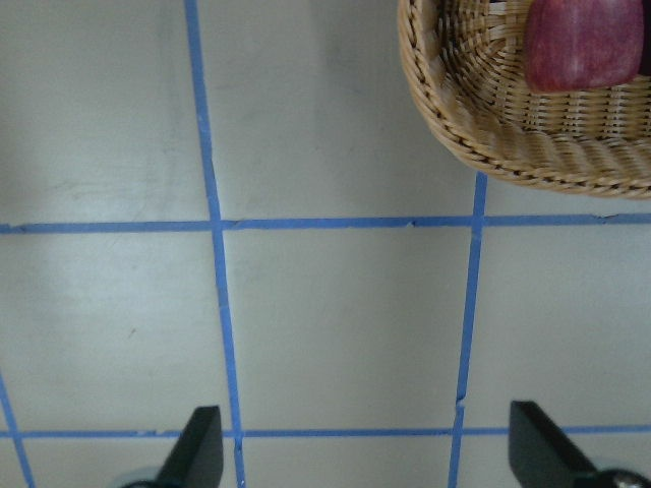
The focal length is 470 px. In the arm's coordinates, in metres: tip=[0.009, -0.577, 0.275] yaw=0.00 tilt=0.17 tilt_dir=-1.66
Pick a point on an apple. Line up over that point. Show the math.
Apple: at (584, 45)
Spot straight below the gripper: (345, 224)
Error right in the picture ≈ 0.164 m
Error up in the picture ≈ 0.139 m
Picture right, in the arm's axes = (cos(yaw), sin(yaw)) = (cos(0.00), sin(0.00)) = (1.000, 0.000)
Picture up, in the arm's axes = (-sin(yaw), cos(yaw)) = (0.000, 1.000)
Move = error right × picture right + error up × picture up = 0.164 × (1.000, 0.000) + 0.139 × (0.000, 1.000) = (0.164, 0.139) m
Goal = tip + move = (0.009, -0.577) + (0.164, 0.139) = (0.173, -0.438) m
Length of the move = √(0.164² + 0.139²) = 0.215 m
Lined up before the move (within 0.02 m)? 0.215 ≥ 0.02, so no
